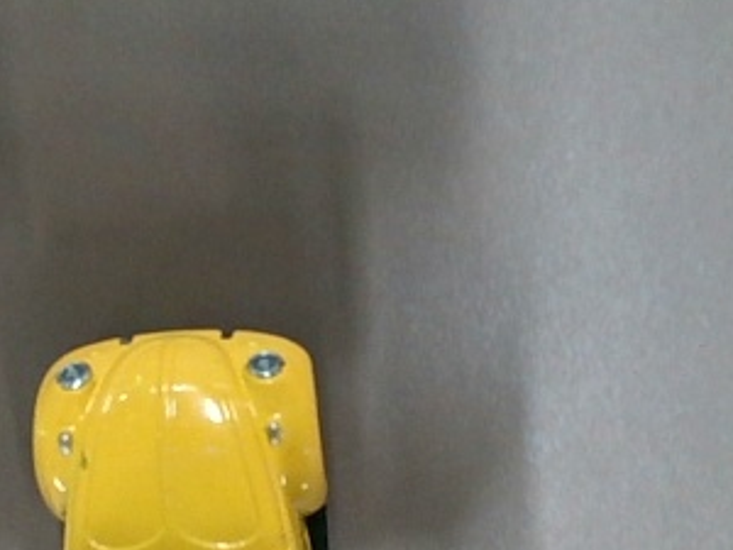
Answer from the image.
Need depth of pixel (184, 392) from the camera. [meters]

0.137

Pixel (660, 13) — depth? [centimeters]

15.9

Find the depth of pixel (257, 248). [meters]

0.160

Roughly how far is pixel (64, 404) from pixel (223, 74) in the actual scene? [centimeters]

6.0

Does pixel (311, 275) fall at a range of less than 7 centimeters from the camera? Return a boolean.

False

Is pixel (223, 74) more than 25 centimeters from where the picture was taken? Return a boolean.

False

